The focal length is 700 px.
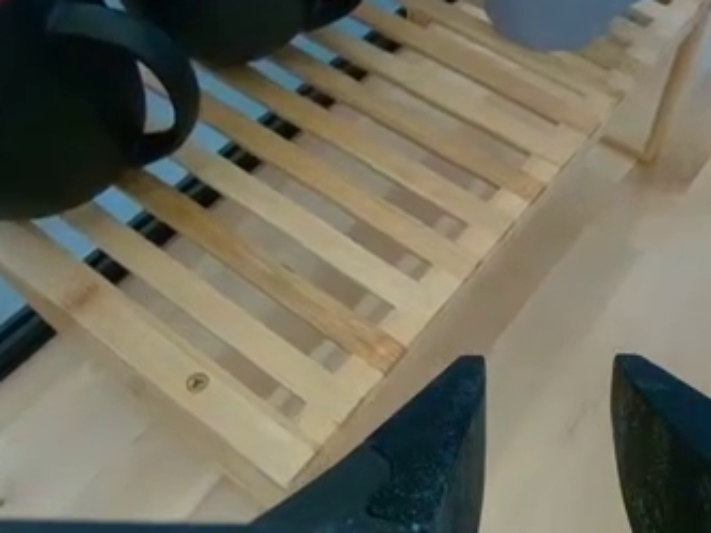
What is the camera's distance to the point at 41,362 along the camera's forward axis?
496 millimetres

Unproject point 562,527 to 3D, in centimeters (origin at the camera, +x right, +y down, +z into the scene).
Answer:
(12.2, 15.5, 39.5)

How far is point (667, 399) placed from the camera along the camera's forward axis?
82 mm

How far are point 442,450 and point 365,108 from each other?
0.306m

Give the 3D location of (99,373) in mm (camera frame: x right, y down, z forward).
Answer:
(-162, 70, 487)

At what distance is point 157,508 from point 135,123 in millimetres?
237

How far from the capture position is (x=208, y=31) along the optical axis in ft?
1.153

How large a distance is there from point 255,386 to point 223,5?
17.9 centimetres

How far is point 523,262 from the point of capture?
1.633ft

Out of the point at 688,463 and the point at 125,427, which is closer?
the point at 688,463

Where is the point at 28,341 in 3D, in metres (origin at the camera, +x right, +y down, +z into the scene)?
(-0.208, 0.049, 0.495)

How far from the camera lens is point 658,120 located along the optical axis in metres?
0.499

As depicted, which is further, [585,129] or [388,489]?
[585,129]

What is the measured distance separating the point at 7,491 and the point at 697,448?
0.465 metres

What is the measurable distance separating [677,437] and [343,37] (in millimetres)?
353

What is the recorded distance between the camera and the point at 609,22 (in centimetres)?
38.0

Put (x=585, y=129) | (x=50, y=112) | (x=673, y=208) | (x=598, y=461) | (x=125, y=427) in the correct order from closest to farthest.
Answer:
1. (x=50, y=112)
2. (x=585, y=129)
3. (x=598, y=461)
4. (x=125, y=427)
5. (x=673, y=208)

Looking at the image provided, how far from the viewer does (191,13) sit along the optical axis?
13.55 inches

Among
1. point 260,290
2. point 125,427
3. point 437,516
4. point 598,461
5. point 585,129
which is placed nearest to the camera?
point 437,516

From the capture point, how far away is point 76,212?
0.339m

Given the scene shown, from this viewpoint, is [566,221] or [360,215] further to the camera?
[566,221]

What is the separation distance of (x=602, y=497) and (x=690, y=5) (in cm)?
30.4

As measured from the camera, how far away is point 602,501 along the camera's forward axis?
39.9 cm
